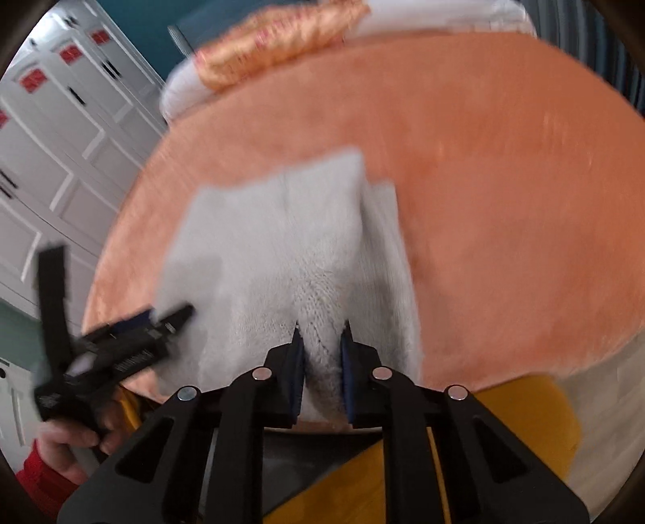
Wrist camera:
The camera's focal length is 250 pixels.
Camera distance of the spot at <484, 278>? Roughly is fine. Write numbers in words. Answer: seventeen centimetres
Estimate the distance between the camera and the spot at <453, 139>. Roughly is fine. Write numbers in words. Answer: twenty-five centimetres
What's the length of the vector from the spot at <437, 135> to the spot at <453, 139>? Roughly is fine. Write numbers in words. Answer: two centimetres
